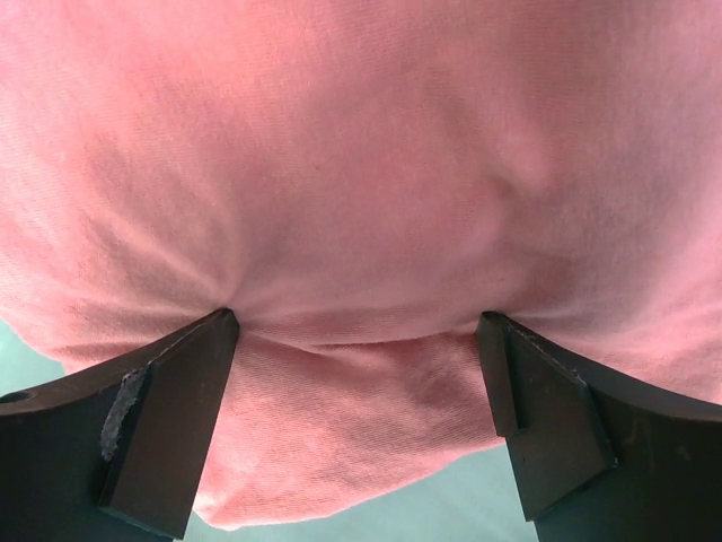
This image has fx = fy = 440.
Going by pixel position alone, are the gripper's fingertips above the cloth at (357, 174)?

no

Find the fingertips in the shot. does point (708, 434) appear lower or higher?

lower

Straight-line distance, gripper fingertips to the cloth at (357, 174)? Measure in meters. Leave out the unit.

0.062

